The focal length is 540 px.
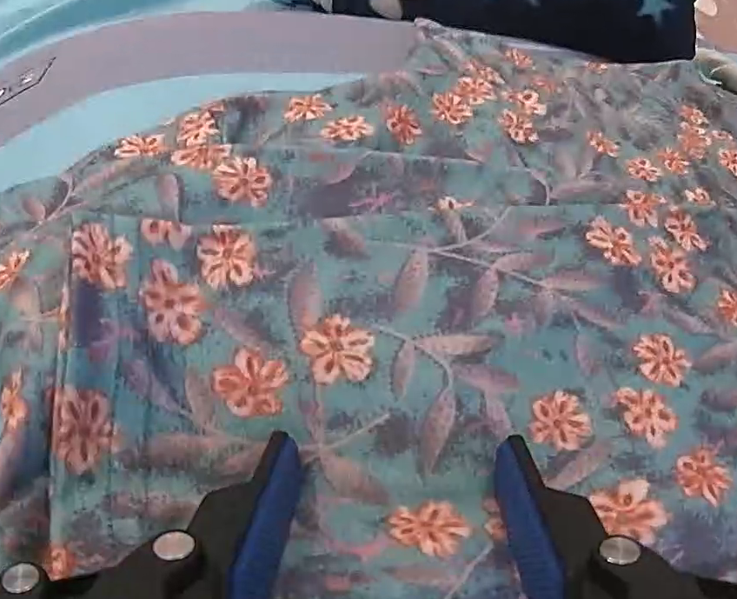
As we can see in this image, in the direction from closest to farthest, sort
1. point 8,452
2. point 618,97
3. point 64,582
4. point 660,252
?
point 64,582
point 8,452
point 660,252
point 618,97

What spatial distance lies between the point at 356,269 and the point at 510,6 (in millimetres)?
266

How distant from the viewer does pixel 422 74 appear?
218 millimetres

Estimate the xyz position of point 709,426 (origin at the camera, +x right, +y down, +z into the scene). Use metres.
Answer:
(0.096, 0.036, 0.126)

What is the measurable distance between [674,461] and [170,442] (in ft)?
0.405

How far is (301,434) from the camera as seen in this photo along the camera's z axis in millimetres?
117

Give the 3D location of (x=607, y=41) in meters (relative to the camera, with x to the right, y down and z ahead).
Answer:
(0.152, -0.169, 0.292)

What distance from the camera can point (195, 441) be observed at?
0.366 ft

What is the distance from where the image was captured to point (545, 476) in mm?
114

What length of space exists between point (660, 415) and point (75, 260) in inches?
6.40

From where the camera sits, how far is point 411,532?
0.104 meters

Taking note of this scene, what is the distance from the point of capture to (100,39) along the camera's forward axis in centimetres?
29.4

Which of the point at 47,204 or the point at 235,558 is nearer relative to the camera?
the point at 235,558

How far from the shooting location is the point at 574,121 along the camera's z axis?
0.224 metres

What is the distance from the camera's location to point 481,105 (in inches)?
8.47

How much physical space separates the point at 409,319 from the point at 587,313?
5.5cm

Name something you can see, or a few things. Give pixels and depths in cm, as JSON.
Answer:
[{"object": "teal floral garment", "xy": [438, 283], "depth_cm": 15.0}]

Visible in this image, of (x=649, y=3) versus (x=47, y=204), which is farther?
(x=649, y=3)
